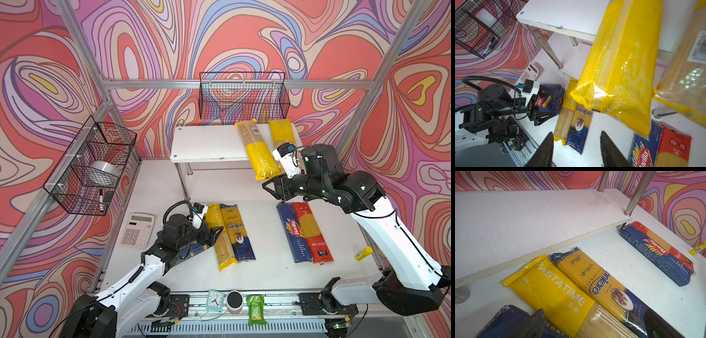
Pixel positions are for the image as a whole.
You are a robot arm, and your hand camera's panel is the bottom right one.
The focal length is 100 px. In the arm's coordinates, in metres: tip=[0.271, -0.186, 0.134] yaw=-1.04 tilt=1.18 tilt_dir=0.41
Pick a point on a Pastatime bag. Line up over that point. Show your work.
Pastatime bag: pixel (555, 288)
Going straight down, the gripper lands at: (577, 329)
Offset right in the picture: about -0.048 m
Offset up in the picture: about 0.061 m
Picture right, in the arm's axes = (cos(yaw), sin(yaw)) = (cos(-1.04), sin(-1.04)) = (0.506, -0.862)
Picture up, in the arm's axes = (-sin(yaw), cos(yaw)) = (0.862, 0.506)
Move = offset right * picture right + offset up * picture up = -0.048 * (0.506, -0.862) + 0.061 * (0.862, 0.506) = (0.028, 0.072) m
New position = tip + move = (0.271, -0.186) + (0.028, 0.072) = (0.299, -0.114) m
Length of the move = sqrt(0.028^2 + 0.072^2) = 0.077 m
Lined up before moving (within 0.02 m)? 0.077 >= 0.02, so no
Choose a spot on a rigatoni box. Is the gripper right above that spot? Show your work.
Rigatoni box: pixel (501, 322)
Going straight down, the gripper lands at: (577, 329)
Offset right in the picture: about -0.093 m
Offset up in the picture: about 0.000 m
Picture right, in the arm's axes = (cos(yaw), sin(yaw)) = (cos(-1.04), sin(-1.04)) = (0.506, -0.862)
Picture up, in the arm's axes = (-sin(yaw), cos(yaw)) = (0.862, 0.506)
Move = offset right * picture right + offset up * picture up = -0.093 * (0.506, -0.862) + 0.000 * (0.862, 0.506) = (-0.047, 0.080) m
New position = tip + move = (0.271, -0.186) + (-0.047, 0.080) = (0.224, -0.106) m
Length of the move = sqrt((-0.047)^2 + 0.080^2) = 0.093 m
Lined up (within 0.02 m)? 0.093 >= 0.02, so no
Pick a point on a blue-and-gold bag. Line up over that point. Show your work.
Blue-and-gold bag: pixel (604, 285)
Going straight down, the gripper lands at: (577, 329)
Offset right in the picture: about 0.056 m
Offset up in the picture: about 0.082 m
Picture right, in the arm's axes = (cos(yaw), sin(yaw)) = (cos(-1.04), sin(-1.04)) = (0.506, -0.862)
Picture up, in the arm's axes = (-sin(yaw), cos(yaw)) = (0.862, 0.506)
Move = offset right * picture right + offset up * picture up = 0.056 * (0.506, -0.862) + 0.082 * (0.862, 0.506) = (0.099, -0.007) m
New position = tip + move = (0.271, -0.186) + (0.099, -0.007) = (0.370, -0.193) m
Length of the move = sqrt(0.099^2 + (-0.007)^2) = 0.099 m
Lined up before moving (within 0.02 m)? 0.099 >= 0.02, so no
